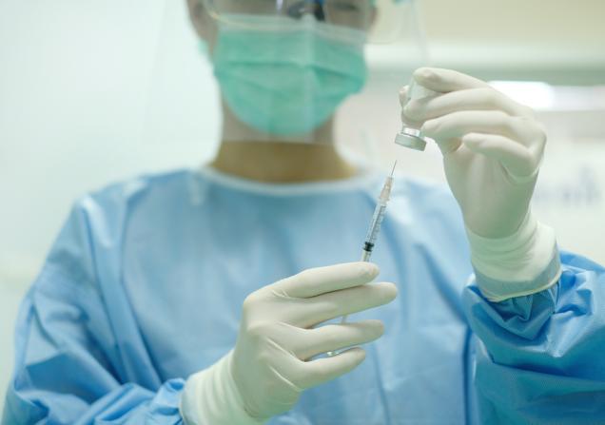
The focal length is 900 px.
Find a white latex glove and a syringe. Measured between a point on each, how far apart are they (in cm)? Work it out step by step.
White latex glove: pixel (489, 174), depth ≈ 66.5 cm
Syringe: pixel (374, 227), depth ≈ 68.6 cm
Gap across the image ≈ 9.3 cm
Depth gap = 68.6 − 66.5 = 2.1 cm
Total distance = √(gap across the image² + depth gap²) = √(9.3² + 2.1²) = 9.5 cm
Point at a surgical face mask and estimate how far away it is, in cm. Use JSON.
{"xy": [287, 70], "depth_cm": 84.9}
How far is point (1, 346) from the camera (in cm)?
93.0
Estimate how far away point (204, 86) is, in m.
0.998
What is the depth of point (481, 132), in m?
0.643
